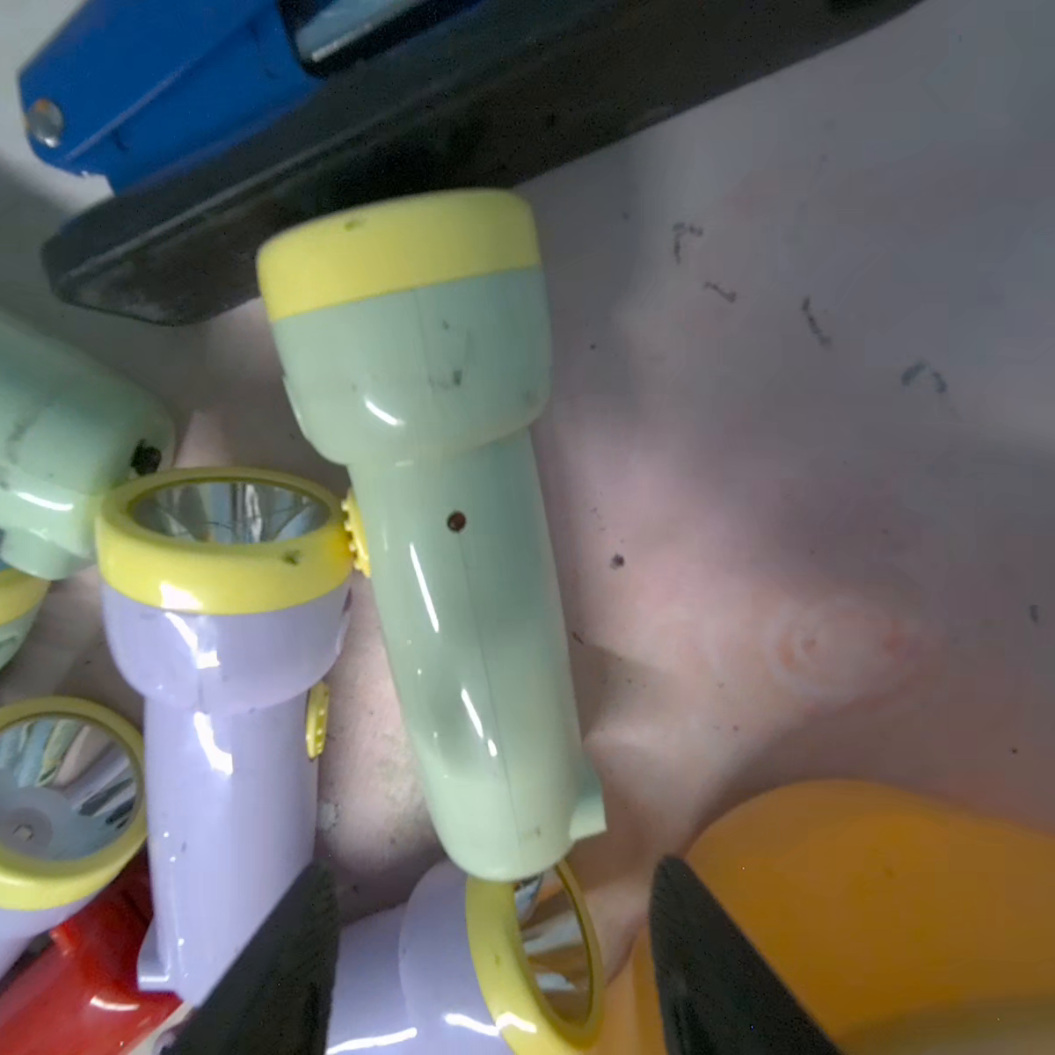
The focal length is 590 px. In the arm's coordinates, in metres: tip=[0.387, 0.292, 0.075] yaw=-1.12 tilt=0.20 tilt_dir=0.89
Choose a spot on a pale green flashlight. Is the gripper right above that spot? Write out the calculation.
Pale green flashlight: at (449, 549)
Spot straight below the gripper: (484, 807)
Error right in the image ≈ -0.006 m
Error up in the image ≈ 0.046 m
Image right, in the arm's axes = (cos(yaw), sin(yaw)) = (cos(-1.12), sin(-1.12)) = (0.436, -0.900)
Image up, in the arm's axes = (-sin(yaw), cos(yaw)) = (0.900, 0.436)
Move = error right * image right + error up * image up = -0.006 * (0.436, -0.900) + 0.046 * (0.900, 0.436) = (0.039, 0.025) m
Goal = tip + move = (0.387, 0.292) + (0.039, 0.025) = (0.426, 0.317) m
Length of the move = sqrt(0.039^2 + 0.025^2) = 0.046 m
Lined up (within 0.02 m)? 0.046 >= 0.02, so no
